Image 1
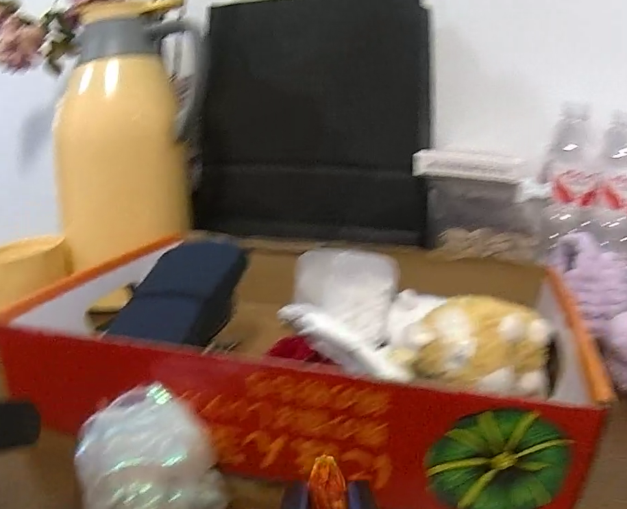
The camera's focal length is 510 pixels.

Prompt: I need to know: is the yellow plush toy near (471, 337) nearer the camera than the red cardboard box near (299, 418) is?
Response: No

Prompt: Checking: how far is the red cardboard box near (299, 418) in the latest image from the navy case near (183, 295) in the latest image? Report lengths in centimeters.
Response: Roughly 13.9 cm

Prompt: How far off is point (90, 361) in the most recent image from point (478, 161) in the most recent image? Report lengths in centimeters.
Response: Roughly 35.7 cm

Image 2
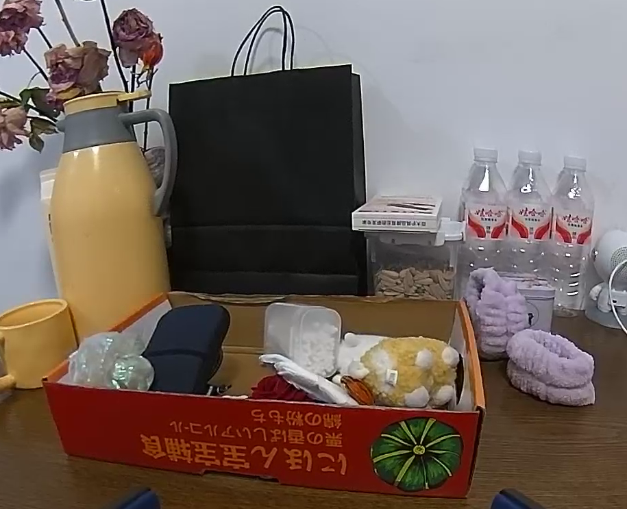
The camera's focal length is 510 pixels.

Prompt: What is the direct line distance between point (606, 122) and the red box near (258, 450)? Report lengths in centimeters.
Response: Roughly 64.5 cm

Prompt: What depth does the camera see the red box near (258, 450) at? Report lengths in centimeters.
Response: Roughly 32.3 cm

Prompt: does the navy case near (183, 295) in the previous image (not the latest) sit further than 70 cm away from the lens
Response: No

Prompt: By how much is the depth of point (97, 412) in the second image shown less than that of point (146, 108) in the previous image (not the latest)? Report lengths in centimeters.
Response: 11.4 cm

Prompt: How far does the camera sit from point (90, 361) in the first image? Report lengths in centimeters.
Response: Roughly 23.4 cm

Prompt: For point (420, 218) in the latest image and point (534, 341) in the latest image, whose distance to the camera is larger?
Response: Point (420, 218) in the latest image

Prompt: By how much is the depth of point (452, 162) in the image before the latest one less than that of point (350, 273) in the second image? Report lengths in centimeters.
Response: 19.0 cm

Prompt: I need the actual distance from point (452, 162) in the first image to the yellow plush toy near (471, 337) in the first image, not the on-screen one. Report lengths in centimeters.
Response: Roughly 24.2 cm

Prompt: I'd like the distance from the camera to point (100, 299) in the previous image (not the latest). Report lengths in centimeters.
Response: Roughly 35.6 cm

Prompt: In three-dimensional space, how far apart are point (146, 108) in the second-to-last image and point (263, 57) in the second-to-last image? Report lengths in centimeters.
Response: Roughly 15.3 cm

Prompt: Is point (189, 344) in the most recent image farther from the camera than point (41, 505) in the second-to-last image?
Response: Yes

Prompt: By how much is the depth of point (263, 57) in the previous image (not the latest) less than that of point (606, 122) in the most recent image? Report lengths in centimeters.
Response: 9.2 cm

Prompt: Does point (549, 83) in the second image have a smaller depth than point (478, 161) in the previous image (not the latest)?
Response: No

